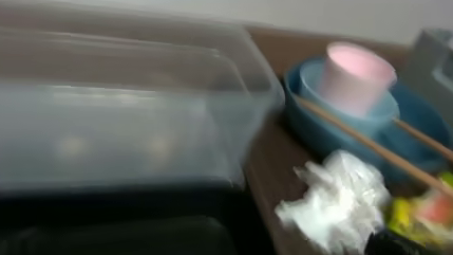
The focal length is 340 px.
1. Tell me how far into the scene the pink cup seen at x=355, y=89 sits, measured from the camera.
The pink cup seen at x=355, y=89 sits about 13.9 inches away.
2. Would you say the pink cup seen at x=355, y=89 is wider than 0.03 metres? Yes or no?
Yes
